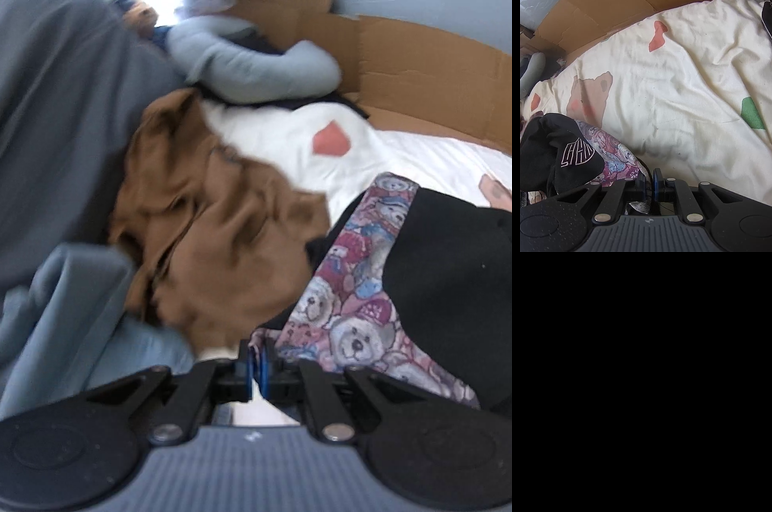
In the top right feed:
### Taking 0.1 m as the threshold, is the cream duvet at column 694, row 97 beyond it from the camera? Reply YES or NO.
YES

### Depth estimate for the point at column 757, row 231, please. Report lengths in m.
Around 0.038 m.

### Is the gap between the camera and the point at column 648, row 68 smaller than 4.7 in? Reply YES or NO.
NO

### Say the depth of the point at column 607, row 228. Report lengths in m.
The camera is 0.048 m from the point at column 607, row 228.

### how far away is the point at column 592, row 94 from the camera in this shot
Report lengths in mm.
346 mm from the camera.

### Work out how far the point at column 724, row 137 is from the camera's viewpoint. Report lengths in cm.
Its depth is about 16.3 cm.

